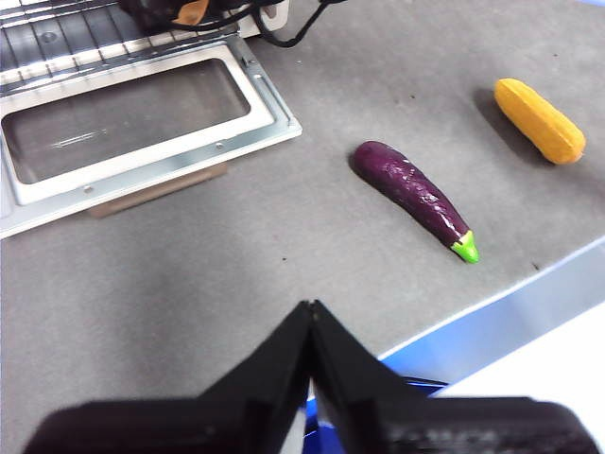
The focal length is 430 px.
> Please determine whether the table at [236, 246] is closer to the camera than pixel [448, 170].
yes
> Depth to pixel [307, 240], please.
43.4cm
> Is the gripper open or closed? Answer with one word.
Closed
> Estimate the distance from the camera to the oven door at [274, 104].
44.5cm
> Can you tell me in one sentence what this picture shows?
A black gripper is above a grey surface holding a small oven with its door open, a purple eggplant and a yellow vegetable-like object.
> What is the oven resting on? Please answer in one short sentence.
The oven is on a grey surface.
